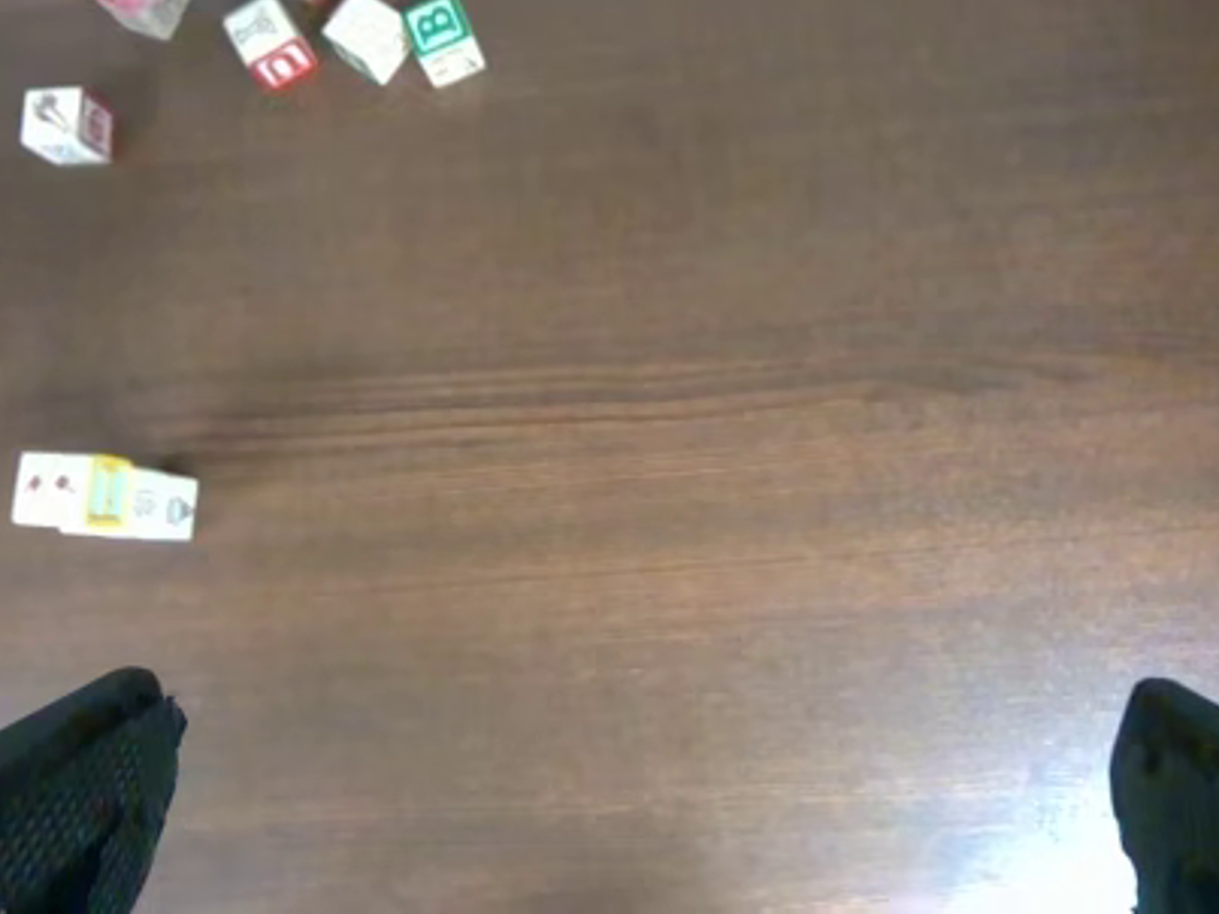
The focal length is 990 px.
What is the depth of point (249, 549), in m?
0.483
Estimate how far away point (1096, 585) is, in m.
0.453
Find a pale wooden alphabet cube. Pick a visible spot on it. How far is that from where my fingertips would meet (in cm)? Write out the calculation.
Where the fingertips would meet: pixel (636, 726), depth ≈ 9.5 cm
Pale wooden alphabet cube: pixel (65, 116), depth ≈ 50.4 cm
Ahead = object depth − fingertip depth = 50.4 − 9.5 = 40.9 cm
Right of the fingertips ≈ -29.6 cm
Down from the fingertips ≈ -16.4 cm
Distance = √(ahead² + right² + down²) = √(40.9² + (-29.6)² + (-16.4)²) = 53.1 cm
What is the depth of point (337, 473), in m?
0.488
